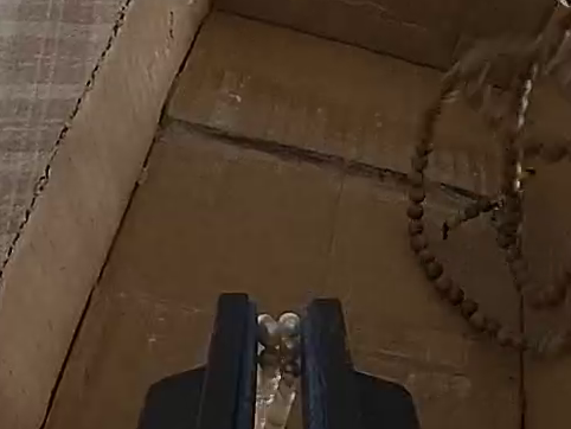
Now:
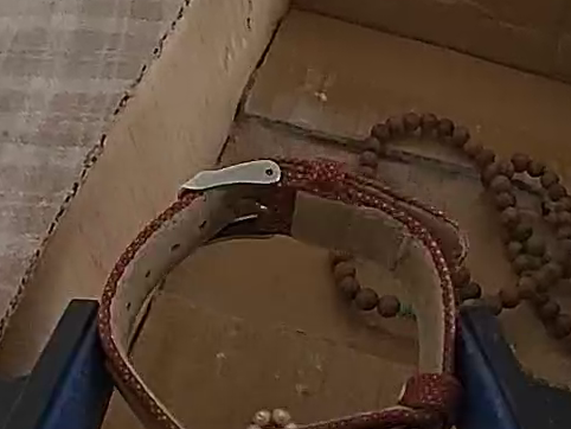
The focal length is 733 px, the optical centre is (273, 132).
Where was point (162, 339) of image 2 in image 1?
[102, 327]
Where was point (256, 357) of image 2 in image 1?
[181, 340]
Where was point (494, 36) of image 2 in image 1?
[398, 36]
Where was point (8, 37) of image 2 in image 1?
out of view
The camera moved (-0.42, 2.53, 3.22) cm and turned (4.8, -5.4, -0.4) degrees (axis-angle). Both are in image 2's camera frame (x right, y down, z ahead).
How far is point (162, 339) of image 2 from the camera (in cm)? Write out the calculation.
Same point in image 1: (102, 327)
Lens distortion: too large to triangulate
Depth ≈ 19.8 cm
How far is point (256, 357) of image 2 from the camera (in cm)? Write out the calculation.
Same point in image 1: (181, 340)
Lens distortion: too large to triangulate
Depth ≈ 19.7 cm
